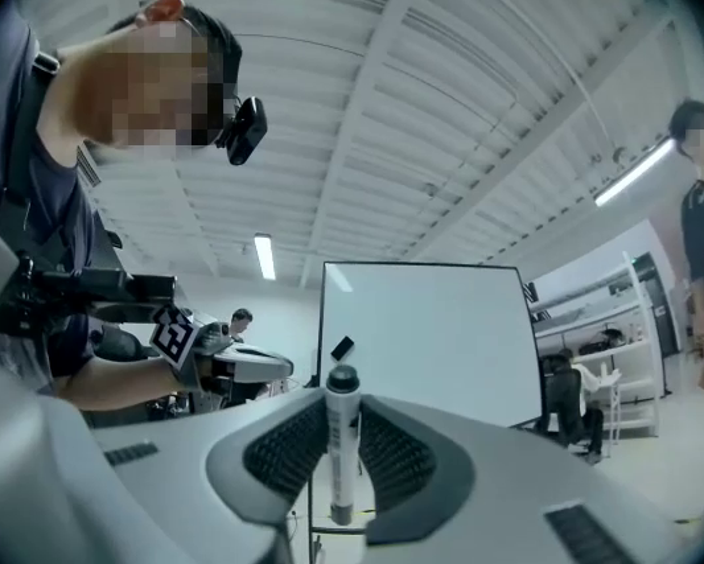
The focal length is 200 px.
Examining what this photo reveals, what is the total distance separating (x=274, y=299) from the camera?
3944 mm

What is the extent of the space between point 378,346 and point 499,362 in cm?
63.2

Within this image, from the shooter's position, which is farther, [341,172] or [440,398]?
[341,172]

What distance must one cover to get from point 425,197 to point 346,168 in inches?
37.87

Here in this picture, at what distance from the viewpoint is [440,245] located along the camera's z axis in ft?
9.75

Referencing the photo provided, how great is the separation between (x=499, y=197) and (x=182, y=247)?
485.4 cm

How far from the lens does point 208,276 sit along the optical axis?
11.934 ft

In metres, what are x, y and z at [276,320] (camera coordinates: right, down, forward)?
(-1.512, 0.764, 3.787)

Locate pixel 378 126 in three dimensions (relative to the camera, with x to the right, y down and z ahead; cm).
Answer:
(22.6, -130.8, 143.3)

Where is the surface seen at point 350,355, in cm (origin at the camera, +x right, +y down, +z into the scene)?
(-0.5, 31.4, 80.8)

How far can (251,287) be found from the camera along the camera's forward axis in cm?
387.5

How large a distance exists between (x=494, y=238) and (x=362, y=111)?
2.63m

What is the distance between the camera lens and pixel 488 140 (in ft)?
4.62

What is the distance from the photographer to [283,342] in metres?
3.66

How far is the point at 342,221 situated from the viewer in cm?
256.1

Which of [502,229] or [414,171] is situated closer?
[414,171]

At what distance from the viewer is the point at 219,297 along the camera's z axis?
355.1 cm

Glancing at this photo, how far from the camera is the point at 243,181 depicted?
1.93m

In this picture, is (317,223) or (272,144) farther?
(317,223)

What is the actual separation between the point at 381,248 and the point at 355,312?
7.881ft

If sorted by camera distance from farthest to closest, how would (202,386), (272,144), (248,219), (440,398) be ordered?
1. (248,219)
2. (272,144)
3. (440,398)
4. (202,386)

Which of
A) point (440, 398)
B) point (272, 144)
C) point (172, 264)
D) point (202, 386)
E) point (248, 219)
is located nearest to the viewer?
point (202, 386)

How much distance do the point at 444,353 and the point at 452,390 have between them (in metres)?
0.17
